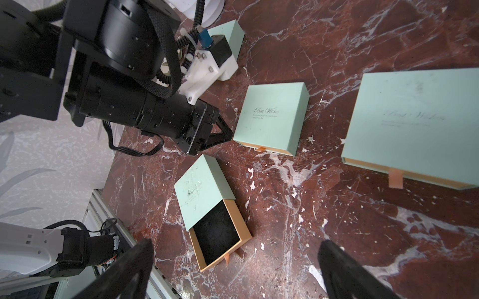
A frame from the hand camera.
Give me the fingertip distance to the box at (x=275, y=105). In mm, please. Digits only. 194
